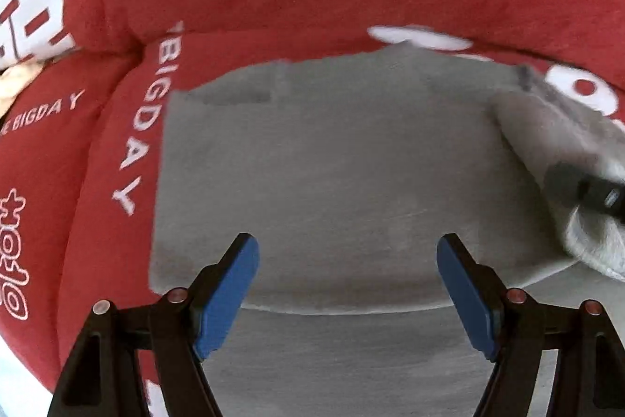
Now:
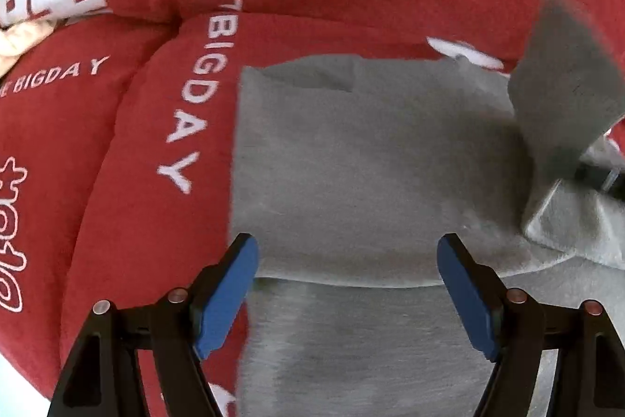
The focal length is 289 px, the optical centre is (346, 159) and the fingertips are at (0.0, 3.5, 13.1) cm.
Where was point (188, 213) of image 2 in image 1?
[132, 233]
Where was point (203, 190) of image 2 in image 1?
[143, 212]
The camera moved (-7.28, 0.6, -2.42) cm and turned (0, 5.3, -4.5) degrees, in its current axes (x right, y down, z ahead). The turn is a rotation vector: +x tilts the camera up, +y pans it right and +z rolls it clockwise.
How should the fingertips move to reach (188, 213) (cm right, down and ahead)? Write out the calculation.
Same point in image 1: (132, 233)
Lens distortion: too large to triangulate
Estimated depth ≈ 18.1 cm
Right of the camera ≈ -11.2 cm
Down from the camera ≈ 3.8 cm
Offset = (right, down, depth) - fingertips = (-11.2, 3.8, 18.1) - (0.0, 3.5, 13.1) = (-11.2, 0.3, 5.0) cm
Between the fingers? no
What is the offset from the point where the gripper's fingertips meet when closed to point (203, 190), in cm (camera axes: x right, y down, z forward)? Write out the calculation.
Same point in image 1: (143, 212)
Lens distortion: too large to triangulate
Estimated depth ≈ 19.0 cm
Right of the camera ≈ -10.3 cm
Down from the camera ≈ 2.3 cm
Offset = (right, down, depth) - fingertips = (-10.3, 2.3, 19.0) - (0.0, 3.5, 13.1) = (-10.3, -1.2, 5.9) cm
Between the fingers? no
